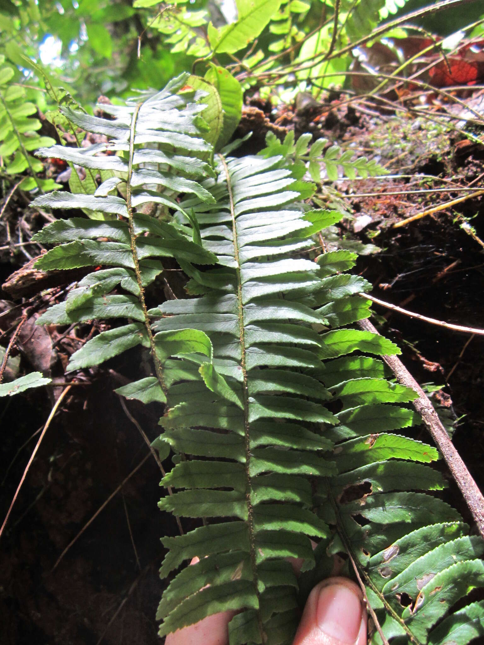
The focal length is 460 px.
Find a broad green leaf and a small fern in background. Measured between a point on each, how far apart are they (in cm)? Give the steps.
Broad green leaf: pixel (227, 101), depth ≈ 22.9 cm
Small fern in background: pixel (318, 158), depth ≈ 23.0 cm
Gap across the image ≈ 5.4 cm
Depth gap = 23.0 − 22.9 = 0.1 cm
Distance = √(gap across the image² + depth gap²) = √(5.4² + 0.1²) = 5.4 cm
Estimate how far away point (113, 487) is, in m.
0.228
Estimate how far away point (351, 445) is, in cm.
16.4
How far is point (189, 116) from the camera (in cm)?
19.4
